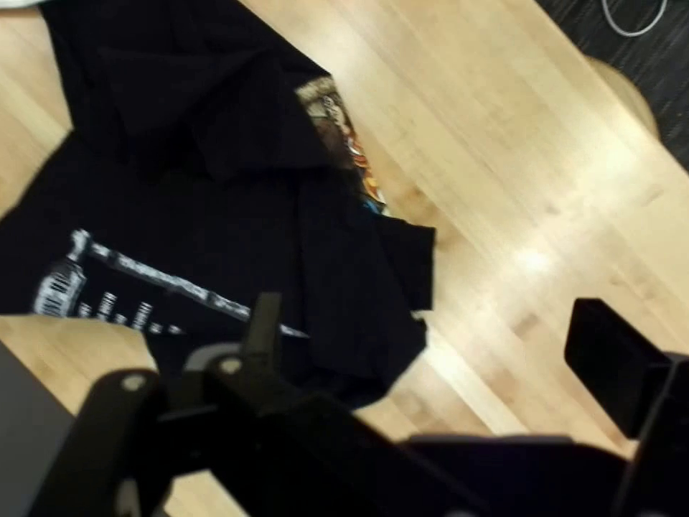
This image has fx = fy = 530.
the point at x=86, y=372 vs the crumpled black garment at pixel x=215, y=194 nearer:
crumpled black garment at pixel x=215, y=194
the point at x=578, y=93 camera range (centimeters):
47.5
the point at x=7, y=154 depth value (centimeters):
49.9
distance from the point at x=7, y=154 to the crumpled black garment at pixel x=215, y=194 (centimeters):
22.2
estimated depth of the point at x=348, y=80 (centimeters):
48.0
